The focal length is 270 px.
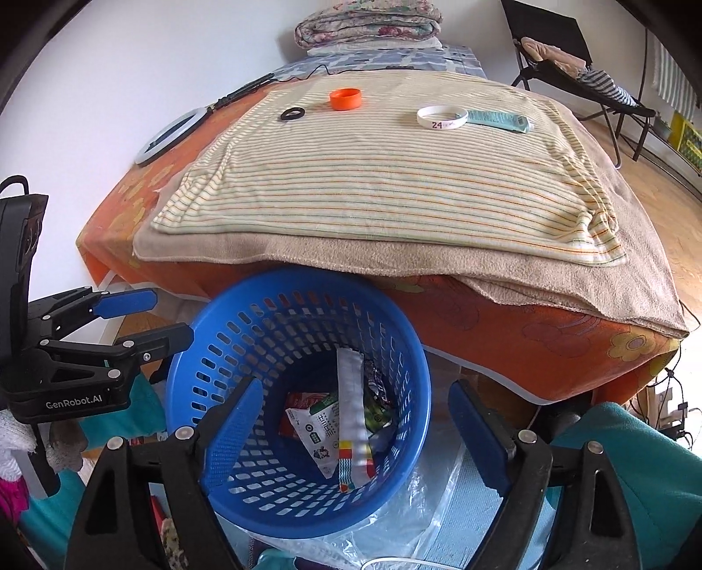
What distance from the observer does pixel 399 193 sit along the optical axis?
8.08 inches

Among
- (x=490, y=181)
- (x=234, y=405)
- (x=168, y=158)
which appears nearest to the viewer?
(x=234, y=405)

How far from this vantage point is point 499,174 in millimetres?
200

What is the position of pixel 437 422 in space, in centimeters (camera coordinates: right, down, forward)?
(13.2, 18.4, 38.1)

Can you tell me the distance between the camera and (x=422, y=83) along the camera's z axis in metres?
0.342

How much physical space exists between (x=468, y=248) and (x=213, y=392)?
299mm

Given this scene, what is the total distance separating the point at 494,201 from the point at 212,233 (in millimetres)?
251

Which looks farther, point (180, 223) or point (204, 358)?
point (204, 358)

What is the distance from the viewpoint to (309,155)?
0.250 metres

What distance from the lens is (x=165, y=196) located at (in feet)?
0.954

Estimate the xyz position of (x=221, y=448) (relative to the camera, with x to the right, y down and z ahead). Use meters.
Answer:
(-0.042, 0.046, 0.070)

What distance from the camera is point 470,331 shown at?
236 millimetres

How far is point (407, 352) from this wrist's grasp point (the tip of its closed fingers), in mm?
85

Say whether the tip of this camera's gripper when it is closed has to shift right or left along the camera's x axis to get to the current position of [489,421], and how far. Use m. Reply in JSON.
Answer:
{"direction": "right", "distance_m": 0.045}

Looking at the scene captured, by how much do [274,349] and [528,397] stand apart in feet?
1.154

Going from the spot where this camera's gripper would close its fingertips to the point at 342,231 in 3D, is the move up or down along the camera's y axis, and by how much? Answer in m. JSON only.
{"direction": "up", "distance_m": 0.090}

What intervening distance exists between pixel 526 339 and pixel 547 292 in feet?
0.243

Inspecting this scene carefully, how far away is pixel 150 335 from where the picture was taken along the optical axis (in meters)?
0.119

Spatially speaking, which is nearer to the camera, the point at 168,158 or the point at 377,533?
the point at 377,533

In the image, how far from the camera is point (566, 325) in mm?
159

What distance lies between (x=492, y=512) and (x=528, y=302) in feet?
1.226

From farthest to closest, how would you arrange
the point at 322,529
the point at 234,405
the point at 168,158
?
the point at 168,158 > the point at 322,529 > the point at 234,405

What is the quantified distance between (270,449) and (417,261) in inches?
13.15

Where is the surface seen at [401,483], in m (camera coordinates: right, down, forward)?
(0.033, 0.123, 0.153)

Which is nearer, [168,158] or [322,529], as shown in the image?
[322,529]

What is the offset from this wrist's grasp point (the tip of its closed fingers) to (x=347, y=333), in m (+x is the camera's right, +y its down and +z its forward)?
(-0.009, -0.001, 0.210)

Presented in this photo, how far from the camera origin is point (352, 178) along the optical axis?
223 millimetres
